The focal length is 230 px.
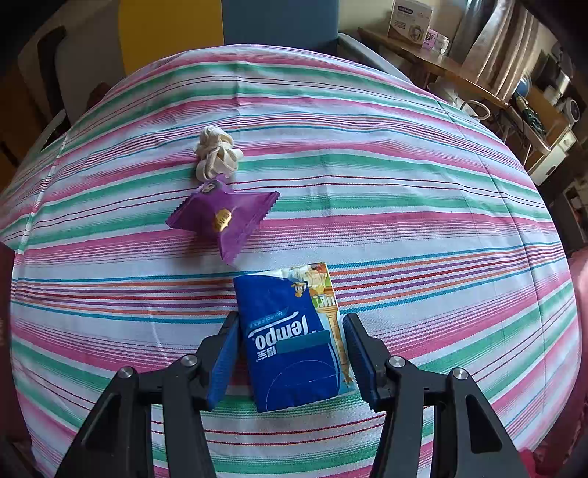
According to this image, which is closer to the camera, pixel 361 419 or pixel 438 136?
pixel 361 419

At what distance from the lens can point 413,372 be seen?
0.066 meters

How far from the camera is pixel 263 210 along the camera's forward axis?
0.142m

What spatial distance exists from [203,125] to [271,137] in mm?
82

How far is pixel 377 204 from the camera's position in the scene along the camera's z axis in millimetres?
170

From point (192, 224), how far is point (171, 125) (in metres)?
0.165

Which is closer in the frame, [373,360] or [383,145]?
[373,360]

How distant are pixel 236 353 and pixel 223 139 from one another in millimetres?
163

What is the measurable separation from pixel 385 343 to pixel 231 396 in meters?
0.099

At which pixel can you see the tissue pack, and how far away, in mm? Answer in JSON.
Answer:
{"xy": [294, 338], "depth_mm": 99}

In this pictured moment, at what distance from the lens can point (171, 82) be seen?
0.649 ft

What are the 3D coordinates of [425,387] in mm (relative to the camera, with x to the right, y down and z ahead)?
(48, 47, 61)

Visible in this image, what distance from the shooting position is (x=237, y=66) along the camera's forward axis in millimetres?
212

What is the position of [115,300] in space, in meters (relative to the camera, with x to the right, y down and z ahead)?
(-0.134, 0.033, 0.129)

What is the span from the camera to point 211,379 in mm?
67

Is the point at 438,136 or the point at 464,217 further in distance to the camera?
the point at 438,136

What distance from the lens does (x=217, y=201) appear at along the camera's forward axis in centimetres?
12.6

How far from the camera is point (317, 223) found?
0.527 feet
